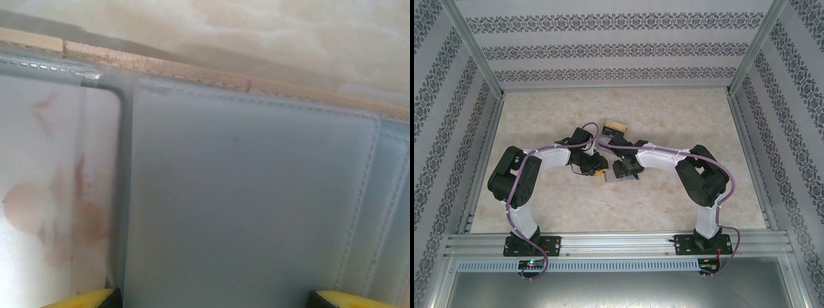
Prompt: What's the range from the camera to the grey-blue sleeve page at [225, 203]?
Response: 8.0 cm

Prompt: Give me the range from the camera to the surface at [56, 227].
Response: 8.4 cm

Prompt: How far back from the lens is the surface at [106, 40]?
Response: 8.6 cm

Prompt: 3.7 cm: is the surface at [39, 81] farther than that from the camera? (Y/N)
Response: Y

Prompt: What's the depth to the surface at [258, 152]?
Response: 7.9 cm

